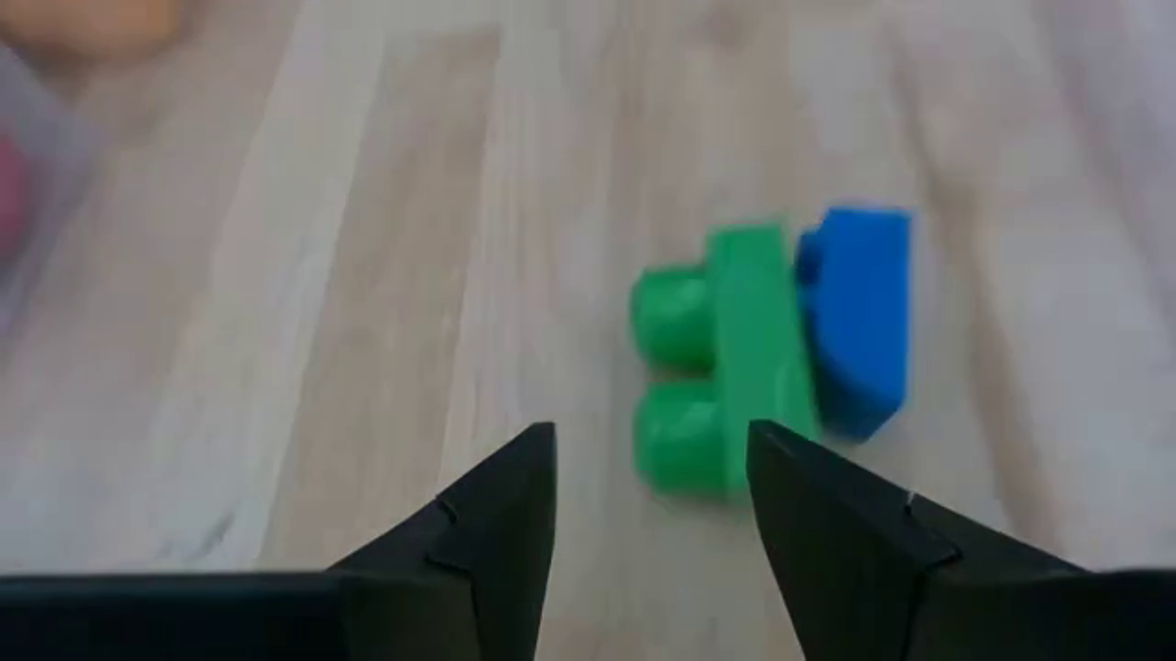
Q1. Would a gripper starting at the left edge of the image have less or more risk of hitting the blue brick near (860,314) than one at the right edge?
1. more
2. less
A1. 2. less

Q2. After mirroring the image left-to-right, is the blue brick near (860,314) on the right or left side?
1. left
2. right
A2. 1. left

